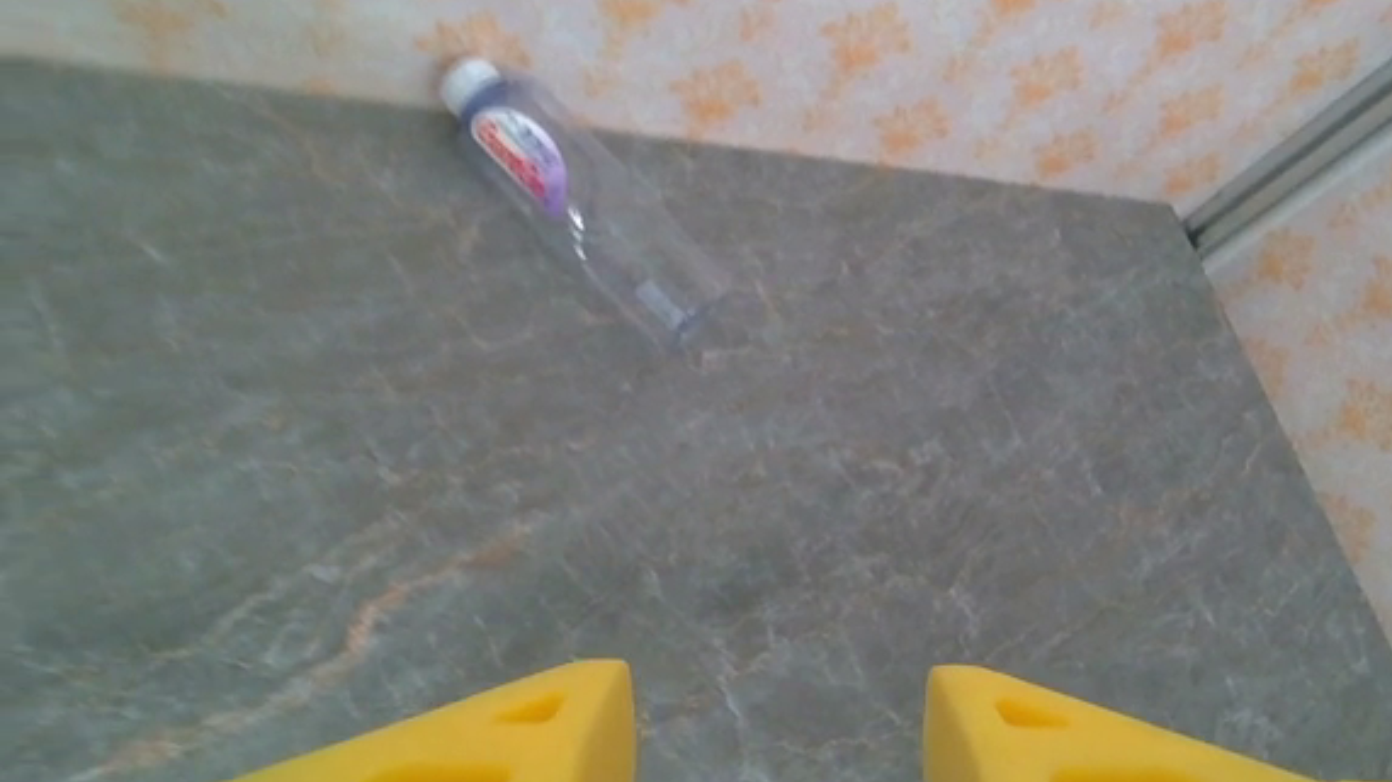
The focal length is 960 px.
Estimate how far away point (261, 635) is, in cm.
36.0
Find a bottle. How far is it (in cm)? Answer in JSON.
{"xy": [608, 224], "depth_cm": 46.8}
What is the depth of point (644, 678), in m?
0.416
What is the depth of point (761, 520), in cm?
48.1
